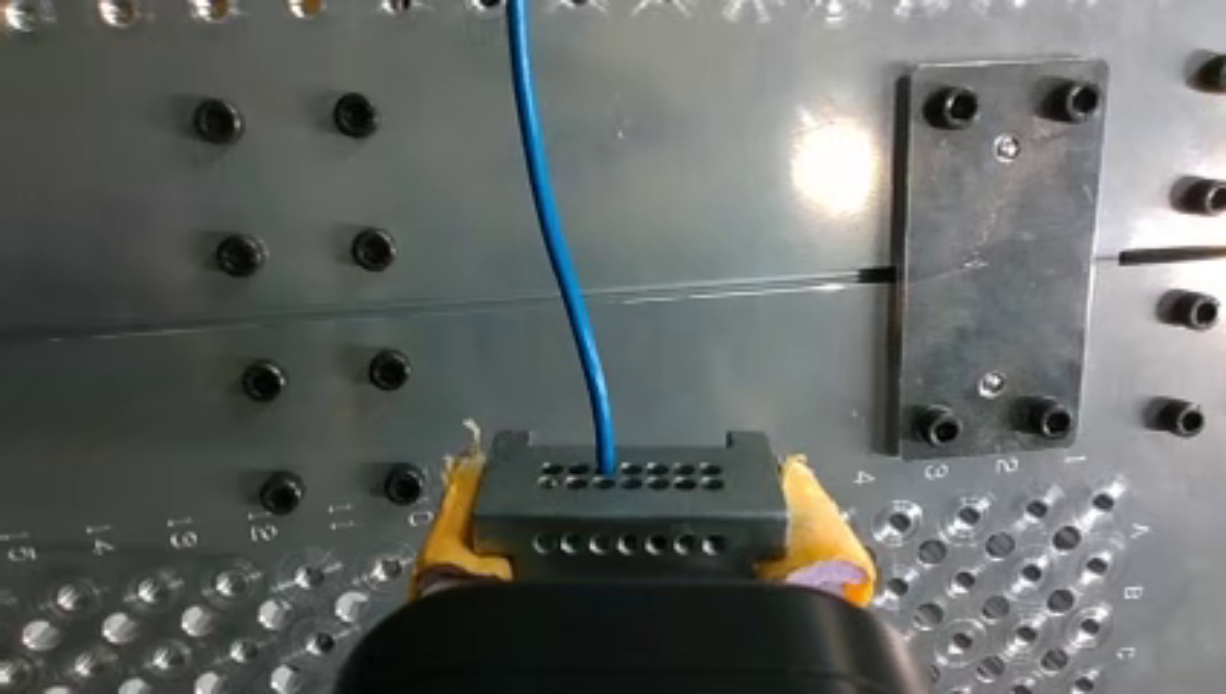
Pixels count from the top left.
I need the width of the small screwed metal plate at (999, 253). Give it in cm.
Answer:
5.2
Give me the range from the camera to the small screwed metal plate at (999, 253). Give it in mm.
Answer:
220
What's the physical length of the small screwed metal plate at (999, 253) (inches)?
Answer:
3.9
